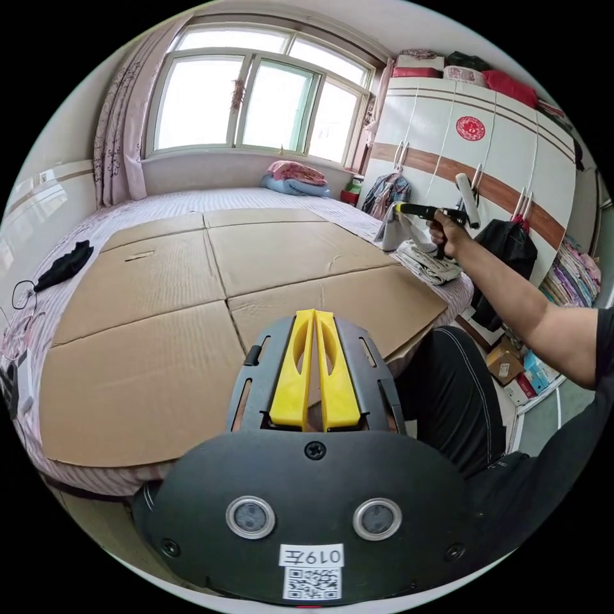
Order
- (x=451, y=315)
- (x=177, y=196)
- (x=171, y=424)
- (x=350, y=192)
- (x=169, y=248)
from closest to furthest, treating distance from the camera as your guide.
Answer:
(x=171, y=424)
(x=169, y=248)
(x=451, y=315)
(x=177, y=196)
(x=350, y=192)

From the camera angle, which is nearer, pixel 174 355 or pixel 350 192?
pixel 174 355

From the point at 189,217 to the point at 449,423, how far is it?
180.7cm

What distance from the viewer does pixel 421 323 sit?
61.5 cm

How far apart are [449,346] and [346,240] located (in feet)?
2.825

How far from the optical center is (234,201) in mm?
1625

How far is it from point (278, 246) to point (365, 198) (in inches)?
123.47

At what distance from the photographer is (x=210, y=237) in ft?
2.687

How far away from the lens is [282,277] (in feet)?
2.139

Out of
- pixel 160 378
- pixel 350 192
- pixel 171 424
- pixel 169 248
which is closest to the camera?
pixel 171 424

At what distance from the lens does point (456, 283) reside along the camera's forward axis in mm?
1128

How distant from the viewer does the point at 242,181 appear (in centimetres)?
246.7

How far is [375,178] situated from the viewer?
2851 mm

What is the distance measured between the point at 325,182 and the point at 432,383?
304.6 centimetres

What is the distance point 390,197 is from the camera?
8.331ft

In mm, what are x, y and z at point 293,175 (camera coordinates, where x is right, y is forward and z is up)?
(-228, 2237, 2023)

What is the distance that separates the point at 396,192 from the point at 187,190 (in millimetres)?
3421

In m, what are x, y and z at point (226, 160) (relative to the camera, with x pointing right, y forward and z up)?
(-1.327, 2.099, 2.427)

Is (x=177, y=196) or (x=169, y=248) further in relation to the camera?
(x=177, y=196)

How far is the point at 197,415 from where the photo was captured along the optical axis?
27.2 cm

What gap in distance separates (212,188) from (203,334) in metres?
2.941

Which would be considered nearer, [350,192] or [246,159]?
[246,159]

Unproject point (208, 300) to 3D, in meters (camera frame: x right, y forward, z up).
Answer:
(-0.305, 0.494, 0.032)
